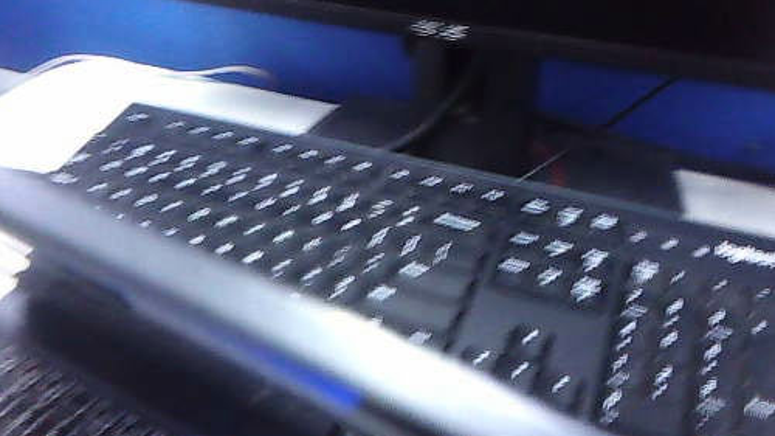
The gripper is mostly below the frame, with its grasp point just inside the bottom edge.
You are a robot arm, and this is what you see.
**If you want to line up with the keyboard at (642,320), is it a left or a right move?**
right

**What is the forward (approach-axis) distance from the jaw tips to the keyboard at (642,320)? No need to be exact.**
around 189 mm

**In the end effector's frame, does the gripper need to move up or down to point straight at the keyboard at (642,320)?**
down

